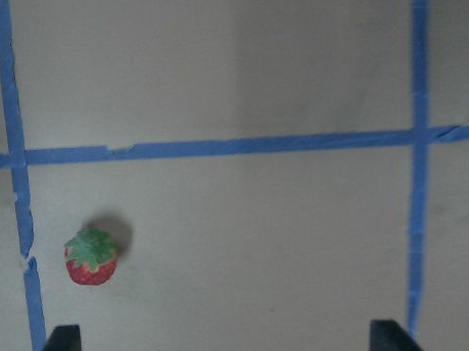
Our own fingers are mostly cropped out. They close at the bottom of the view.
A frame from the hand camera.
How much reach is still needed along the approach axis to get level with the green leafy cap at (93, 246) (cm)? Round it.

Approx. 11 cm.

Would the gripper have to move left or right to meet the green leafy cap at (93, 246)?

Left.

